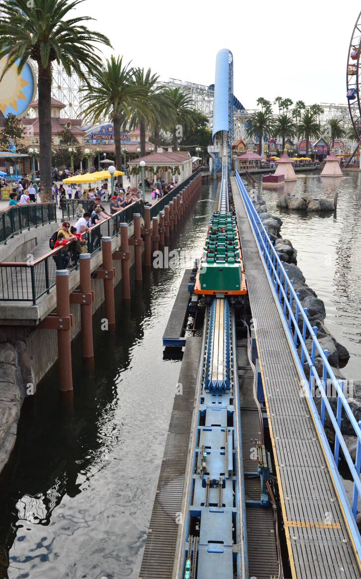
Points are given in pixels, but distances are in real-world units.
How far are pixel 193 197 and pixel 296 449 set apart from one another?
207ft

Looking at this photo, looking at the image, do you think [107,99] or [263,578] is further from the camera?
[107,99]

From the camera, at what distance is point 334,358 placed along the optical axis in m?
18.7

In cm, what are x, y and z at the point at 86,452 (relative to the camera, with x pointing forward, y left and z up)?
(1524, 231, -401)

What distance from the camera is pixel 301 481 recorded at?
9736mm

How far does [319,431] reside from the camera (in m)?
11.0

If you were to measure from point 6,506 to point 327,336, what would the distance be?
1129 centimetres

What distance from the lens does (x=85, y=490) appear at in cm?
1361

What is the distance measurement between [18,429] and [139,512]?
4.59 meters

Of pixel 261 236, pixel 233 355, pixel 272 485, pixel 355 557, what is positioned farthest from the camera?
pixel 261 236

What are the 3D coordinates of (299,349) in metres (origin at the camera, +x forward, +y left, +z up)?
(16.51, -3.18, -1.60)

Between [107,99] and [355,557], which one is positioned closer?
[355,557]

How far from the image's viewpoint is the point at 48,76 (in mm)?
28848

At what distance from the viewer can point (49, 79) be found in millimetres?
29238

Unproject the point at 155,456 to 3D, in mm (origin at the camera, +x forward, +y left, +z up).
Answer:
(14867, 608, -4003)

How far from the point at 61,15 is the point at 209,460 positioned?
23.9 m

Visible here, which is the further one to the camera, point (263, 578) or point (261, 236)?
point (261, 236)

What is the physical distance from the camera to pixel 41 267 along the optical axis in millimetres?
16302

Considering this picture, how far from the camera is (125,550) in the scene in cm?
1151

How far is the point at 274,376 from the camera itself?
44.1 feet

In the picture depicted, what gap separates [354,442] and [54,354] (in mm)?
9705

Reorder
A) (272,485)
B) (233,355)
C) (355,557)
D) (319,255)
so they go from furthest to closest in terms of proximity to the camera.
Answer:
(319,255)
(233,355)
(272,485)
(355,557)

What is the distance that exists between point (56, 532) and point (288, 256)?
24.1m
